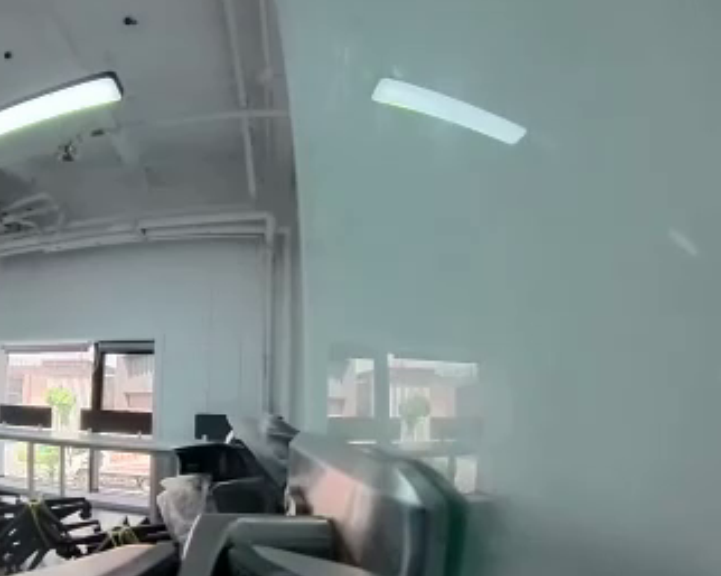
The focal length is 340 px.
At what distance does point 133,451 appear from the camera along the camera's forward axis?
2180mm

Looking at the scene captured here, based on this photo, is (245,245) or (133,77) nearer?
(133,77)

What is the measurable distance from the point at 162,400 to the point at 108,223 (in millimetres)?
1966

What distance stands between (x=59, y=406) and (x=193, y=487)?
303.8cm

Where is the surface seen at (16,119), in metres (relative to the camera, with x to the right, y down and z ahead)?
(-2.014, -1.317, 1.455)

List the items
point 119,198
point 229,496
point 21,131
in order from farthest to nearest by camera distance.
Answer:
point 119,198 → point 21,131 → point 229,496

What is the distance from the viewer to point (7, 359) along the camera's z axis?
99.27 inches

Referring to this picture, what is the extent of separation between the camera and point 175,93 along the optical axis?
2.549 m

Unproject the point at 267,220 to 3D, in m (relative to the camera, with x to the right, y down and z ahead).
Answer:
(-0.836, -0.658, 3.219)

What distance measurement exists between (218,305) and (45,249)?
2.142 metres

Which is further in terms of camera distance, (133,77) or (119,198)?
(119,198)

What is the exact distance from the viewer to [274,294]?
131.79 inches

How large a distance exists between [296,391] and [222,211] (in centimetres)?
188.4

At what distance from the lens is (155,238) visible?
3.127m

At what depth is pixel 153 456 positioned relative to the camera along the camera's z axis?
2419mm

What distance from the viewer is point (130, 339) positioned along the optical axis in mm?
2891

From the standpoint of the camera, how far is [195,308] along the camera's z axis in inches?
123.68

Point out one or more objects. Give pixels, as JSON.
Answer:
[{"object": "plate", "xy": [379, 500]}]
